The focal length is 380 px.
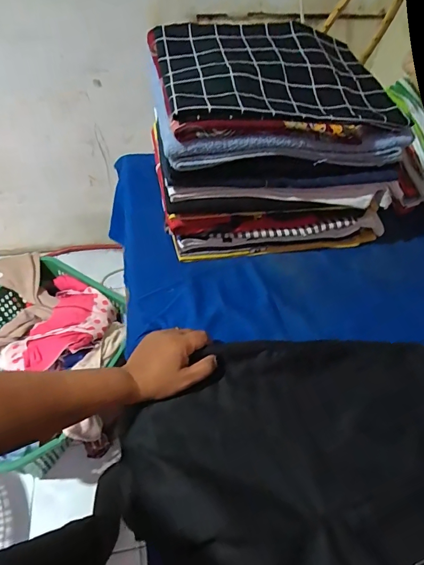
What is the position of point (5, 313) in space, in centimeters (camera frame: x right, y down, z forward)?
(-67.2, 10.1, 123.6)

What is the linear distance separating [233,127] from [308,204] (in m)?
0.18

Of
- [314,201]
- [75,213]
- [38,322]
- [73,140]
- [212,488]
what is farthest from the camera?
[75,213]

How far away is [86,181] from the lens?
57.32 inches

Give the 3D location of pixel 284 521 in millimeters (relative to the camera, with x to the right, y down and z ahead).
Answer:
(73, 241, 383)

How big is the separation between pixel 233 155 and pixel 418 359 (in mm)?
368

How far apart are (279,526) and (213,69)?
1.781 feet

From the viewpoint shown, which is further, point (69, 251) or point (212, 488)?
point (69, 251)

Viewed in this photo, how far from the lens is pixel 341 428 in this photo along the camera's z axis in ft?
1.49

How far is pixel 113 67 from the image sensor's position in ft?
3.81

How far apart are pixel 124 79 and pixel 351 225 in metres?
0.95

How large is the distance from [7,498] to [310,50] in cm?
135.0

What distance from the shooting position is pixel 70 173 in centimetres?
142.6

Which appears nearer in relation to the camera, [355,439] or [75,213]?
[355,439]

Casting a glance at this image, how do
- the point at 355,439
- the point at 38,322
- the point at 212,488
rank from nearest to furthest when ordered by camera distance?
the point at 212,488 < the point at 355,439 < the point at 38,322

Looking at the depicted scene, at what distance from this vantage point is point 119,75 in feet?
3.91

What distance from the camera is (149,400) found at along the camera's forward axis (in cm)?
45.8

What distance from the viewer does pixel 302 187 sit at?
1.768 feet

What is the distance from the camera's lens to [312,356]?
19.74 inches

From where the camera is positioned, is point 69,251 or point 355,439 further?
point 69,251

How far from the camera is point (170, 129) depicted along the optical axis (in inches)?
17.74

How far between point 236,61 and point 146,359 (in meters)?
0.41

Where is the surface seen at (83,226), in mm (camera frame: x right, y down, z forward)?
(-546, -236, 1612)
